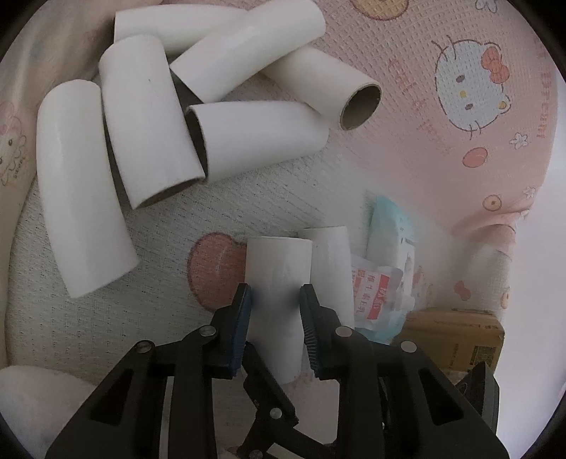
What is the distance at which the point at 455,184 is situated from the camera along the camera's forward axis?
0.34 metres

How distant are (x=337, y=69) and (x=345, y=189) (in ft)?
0.44

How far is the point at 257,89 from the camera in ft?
0.49

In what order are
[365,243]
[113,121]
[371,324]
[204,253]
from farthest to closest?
[365,243], [371,324], [204,253], [113,121]

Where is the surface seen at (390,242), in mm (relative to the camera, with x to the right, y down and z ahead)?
(123, 9, 218)

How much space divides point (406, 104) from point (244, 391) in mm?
358

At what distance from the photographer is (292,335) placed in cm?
12.1

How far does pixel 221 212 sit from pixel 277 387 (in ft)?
0.37

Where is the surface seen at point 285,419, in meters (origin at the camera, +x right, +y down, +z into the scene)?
(0.003, 0.098, 0.084)

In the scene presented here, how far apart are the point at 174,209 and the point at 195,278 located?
4.6 cm

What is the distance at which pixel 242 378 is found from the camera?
0.480 feet

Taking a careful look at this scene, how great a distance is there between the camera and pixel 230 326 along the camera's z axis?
84mm

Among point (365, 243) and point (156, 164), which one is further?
point (365, 243)

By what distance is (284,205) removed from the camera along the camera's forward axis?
173mm

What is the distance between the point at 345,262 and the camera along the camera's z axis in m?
0.16

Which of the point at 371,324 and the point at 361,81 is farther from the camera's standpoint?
the point at 371,324

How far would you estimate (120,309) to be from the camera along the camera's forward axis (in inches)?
3.92
